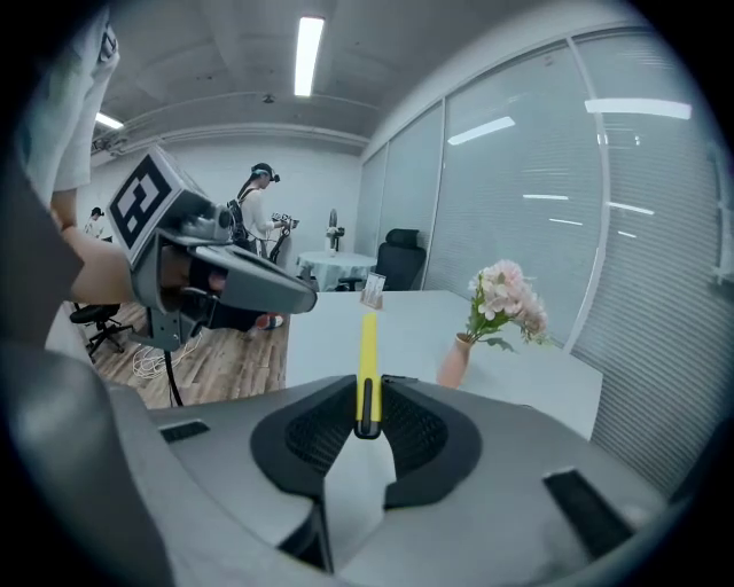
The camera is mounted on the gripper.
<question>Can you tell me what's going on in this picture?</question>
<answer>A gripper holds a slim yellow and black object over a white table in an office-like room, with a second hand-held device at the left and people wearing headgear in the background.</answer>
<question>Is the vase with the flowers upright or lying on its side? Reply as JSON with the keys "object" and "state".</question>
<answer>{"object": "vase", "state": "upright"}</answer>
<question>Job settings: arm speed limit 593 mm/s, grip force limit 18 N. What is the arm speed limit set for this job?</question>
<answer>593 mm/s</answer>
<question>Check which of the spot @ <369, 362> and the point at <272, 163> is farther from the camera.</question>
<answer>The point at <272, 163></answer>
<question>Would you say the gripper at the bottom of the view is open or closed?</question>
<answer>Closed on a yellow object</answer>
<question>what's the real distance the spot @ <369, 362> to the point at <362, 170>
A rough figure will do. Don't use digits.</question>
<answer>Three hundred seventy-four centimetres</answer>
